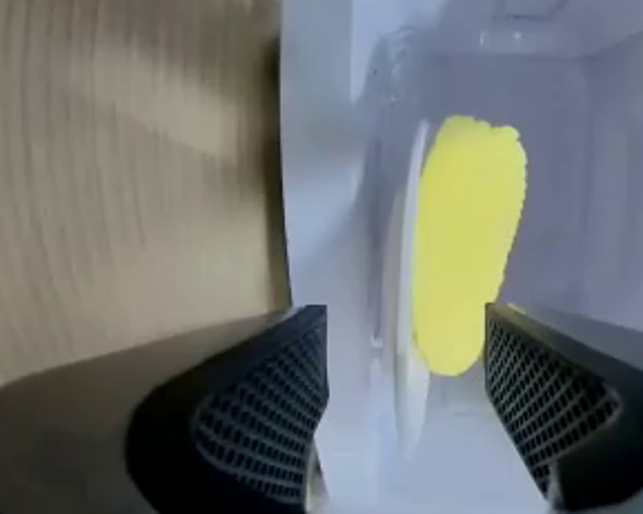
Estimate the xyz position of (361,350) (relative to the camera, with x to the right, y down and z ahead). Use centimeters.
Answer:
(1.6, 3.9, 14.7)

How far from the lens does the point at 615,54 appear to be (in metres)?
0.17

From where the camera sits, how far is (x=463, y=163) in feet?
0.33

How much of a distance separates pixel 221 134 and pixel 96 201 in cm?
4.9

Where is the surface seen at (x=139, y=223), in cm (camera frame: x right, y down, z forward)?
(-4.9, -0.7, 9.1)

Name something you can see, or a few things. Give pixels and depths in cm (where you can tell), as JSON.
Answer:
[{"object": "white plate", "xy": [406, 243]}, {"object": "yellow corn", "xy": [470, 234], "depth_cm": 10.9}]

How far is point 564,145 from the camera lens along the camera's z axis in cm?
25.5

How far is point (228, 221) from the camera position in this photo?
0.12 meters

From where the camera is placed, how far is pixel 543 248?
0.30m

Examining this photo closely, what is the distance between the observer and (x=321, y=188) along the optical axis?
121 millimetres

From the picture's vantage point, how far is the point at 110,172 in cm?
7.7

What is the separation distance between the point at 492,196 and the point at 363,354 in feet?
0.28

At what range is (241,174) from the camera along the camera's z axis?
4.87 inches

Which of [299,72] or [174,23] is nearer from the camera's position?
[174,23]

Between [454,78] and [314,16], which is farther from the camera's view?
[454,78]

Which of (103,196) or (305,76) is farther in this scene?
(305,76)

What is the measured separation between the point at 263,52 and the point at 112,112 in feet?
0.22

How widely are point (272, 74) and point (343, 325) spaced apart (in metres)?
0.10
